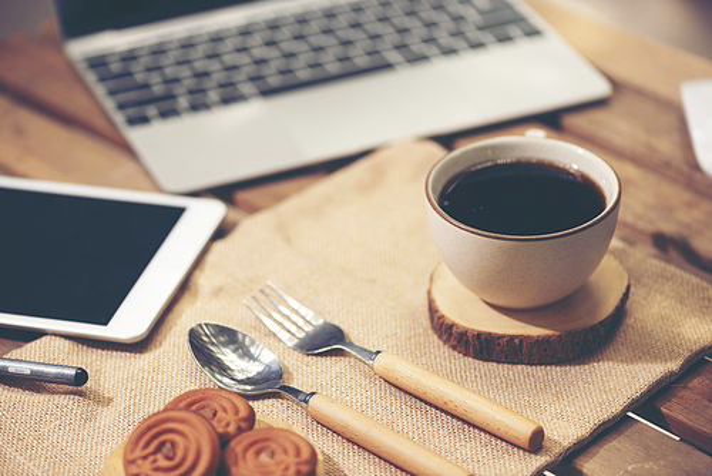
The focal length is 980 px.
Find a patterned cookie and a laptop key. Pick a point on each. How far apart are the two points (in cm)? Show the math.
Patterned cookie: at (218, 411), depth ~ 44.8 cm
Laptop key: at (141, 99), depth ~ 68.9 cm
Difference in the image plane ~ 19.7 cm
Depth difference = 68.9 - 44.8 = 24.1 cm
Distance = sqrt(difference in the image plane**2 + depth difference**2) = sqrt(19.7**2 + 24.1**2) = 31.1 cm
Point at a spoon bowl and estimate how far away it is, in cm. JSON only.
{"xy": [238, 361], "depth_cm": 49.9}
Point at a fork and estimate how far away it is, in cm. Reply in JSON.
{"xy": [392, 369], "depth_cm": 48.2}
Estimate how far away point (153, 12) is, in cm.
76.2
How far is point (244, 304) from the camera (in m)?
0.547
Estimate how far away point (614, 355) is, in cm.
49.7
